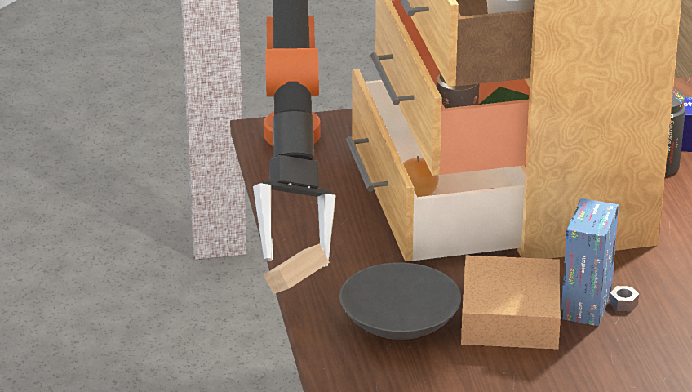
[request] Give the 3D distance separating the bowl at (400, 300) and the block at (296, 269). (in metres)
[reply] 0.19 m
[request] What depth does the camera see the point at (544, 292) at (metres)?
[reply] Roughly 3.07 m.
[request] Tell me the distance between the nut at (623, 298) and the box at (589, 261). (in metres)
[reply] Straight line: 0.12 m.
[request] Compute the depth of the box at (589, 261) in camera coordinates. (in metres)
[reply] The box at (589, 261) sits about 3.04 m away.
[request] Depth of the block at (296, 269) from the viewer (metres)?
[reply] That's 3.06 m.
[request] Depth to the bowl at (400, 300), please. (in metres)
[reply] I'd estimate 3.15 m.
[request] Distance between the point at (413, 209) and the point at (329, 80) please
(in metres)
[reply] Estimated: 2.43 m.
